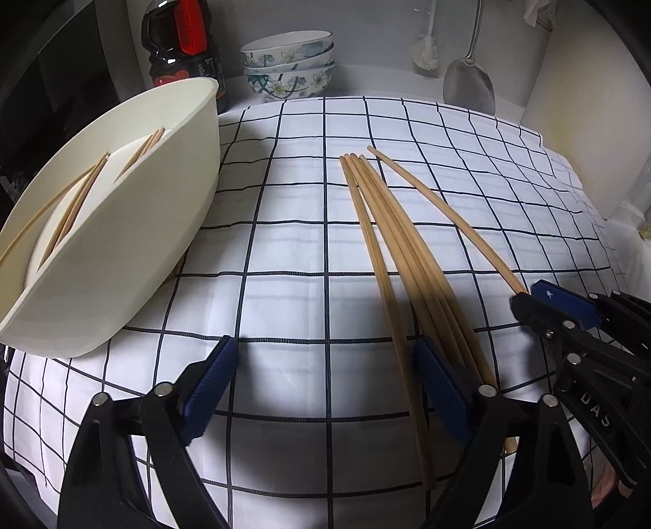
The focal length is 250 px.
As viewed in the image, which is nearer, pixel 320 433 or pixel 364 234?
pixel 320 433

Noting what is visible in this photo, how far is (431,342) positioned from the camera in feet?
0.342

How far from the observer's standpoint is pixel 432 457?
0.087 m

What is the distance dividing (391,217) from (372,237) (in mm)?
22

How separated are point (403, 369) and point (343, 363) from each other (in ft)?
0.099

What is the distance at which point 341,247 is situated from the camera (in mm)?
151

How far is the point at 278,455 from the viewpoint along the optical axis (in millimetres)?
89

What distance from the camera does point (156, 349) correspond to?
11.3 cm

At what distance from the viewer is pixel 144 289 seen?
110mm

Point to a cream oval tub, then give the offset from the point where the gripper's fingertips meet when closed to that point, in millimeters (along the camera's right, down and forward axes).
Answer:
(122, 228), offset (-85, -53, -53)

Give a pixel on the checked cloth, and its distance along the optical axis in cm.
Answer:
[285,244], 15.1 cm

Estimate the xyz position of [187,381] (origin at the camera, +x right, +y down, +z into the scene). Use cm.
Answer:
(-4.9, 3.9, 7.3)

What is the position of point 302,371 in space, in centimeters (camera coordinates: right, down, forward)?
(-1.1, 4.7, 11.2)

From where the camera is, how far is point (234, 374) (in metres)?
0.108

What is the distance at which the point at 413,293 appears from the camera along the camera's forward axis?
13.2 cm

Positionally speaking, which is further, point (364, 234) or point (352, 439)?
point (364, 234)

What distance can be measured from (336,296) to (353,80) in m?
0.366

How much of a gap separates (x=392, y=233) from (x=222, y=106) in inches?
12.07

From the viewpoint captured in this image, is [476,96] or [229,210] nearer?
[229,210]
